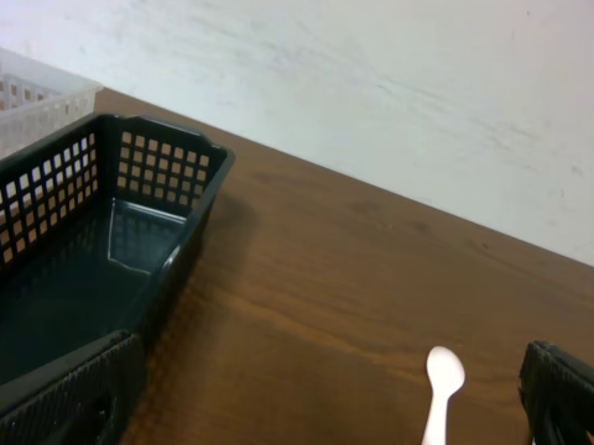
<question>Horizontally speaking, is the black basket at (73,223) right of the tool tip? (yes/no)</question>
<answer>no</answer>
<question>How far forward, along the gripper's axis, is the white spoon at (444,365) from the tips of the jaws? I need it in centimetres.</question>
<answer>about 19 cm</answer>
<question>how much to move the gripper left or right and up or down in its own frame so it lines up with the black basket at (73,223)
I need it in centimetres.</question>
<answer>22 cm to the left; 7 cm down</answer>
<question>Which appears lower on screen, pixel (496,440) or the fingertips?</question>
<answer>pixel (496,440)</answer>
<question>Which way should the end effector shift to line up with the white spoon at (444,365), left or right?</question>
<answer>right</answer>
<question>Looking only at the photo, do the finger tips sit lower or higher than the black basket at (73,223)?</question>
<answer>lower</answer>
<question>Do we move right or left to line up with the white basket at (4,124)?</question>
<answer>left</answer>
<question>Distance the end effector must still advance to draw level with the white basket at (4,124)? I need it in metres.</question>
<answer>about 0.22 m</answer>
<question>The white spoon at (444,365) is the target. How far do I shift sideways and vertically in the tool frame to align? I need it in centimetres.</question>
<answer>10 cm to the right; 19 cm down</answer>
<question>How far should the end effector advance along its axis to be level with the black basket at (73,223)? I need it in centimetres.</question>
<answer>about 23 cm</answer>
